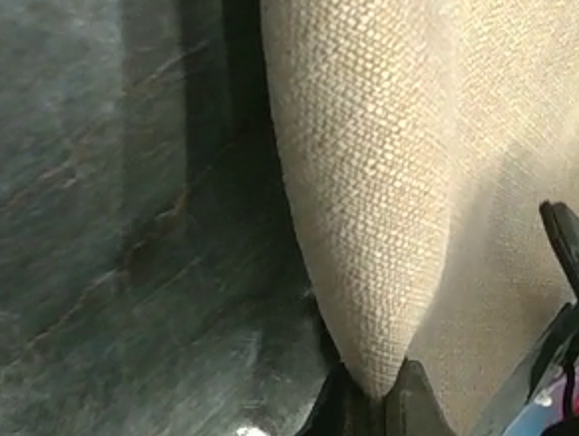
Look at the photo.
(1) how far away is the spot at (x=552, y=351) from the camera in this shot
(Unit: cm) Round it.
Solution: Somewhere near 49 cm.
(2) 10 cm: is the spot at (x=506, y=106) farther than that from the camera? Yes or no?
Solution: yes
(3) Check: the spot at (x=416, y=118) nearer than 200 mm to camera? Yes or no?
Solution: yes
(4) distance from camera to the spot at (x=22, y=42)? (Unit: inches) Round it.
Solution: 3 in or so.
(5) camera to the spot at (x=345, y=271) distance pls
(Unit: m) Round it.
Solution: The depth is 0.12 m.
